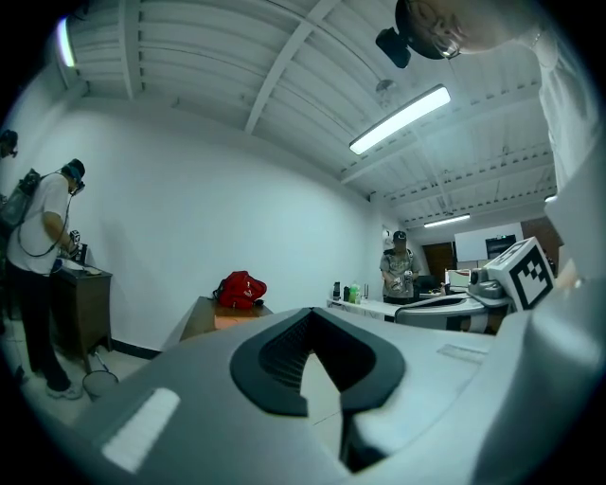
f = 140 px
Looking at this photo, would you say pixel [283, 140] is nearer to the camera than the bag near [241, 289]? no
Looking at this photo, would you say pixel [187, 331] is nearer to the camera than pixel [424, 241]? yes
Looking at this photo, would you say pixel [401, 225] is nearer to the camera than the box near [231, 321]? no
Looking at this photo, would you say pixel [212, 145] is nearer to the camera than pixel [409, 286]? yes
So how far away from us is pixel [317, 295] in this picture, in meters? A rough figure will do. approx. 1.8 meters
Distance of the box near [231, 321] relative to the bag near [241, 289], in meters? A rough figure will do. approx. 0.5 meters
